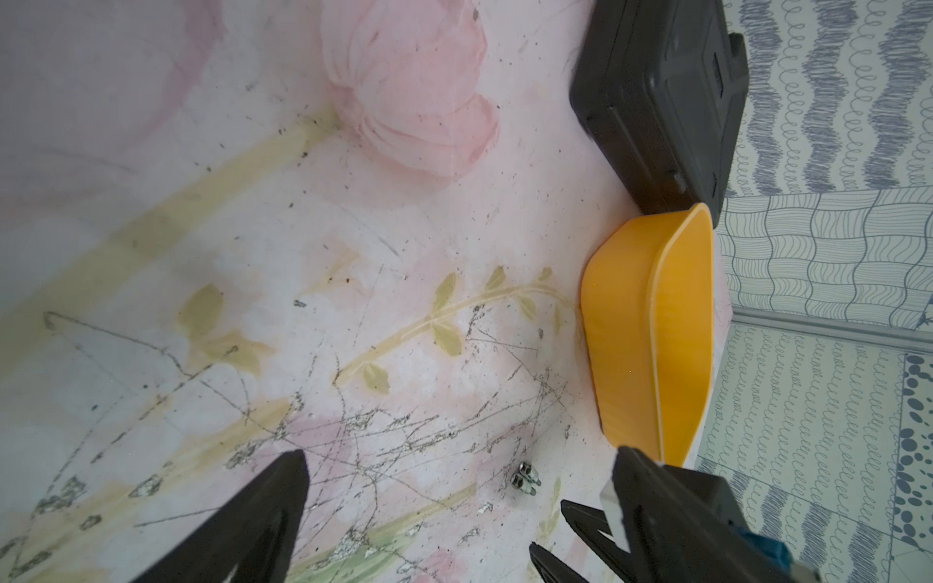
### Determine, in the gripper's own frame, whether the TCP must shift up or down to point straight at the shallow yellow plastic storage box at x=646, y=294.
down

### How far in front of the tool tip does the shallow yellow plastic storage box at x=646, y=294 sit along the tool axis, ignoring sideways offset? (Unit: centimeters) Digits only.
14.7

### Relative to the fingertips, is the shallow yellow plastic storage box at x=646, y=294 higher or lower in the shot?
higher

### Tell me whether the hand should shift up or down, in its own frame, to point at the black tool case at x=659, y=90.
up

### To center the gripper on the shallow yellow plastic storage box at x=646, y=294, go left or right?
right

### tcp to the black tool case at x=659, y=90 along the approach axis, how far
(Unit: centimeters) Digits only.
18.6

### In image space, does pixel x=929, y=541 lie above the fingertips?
no

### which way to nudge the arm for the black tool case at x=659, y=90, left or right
right

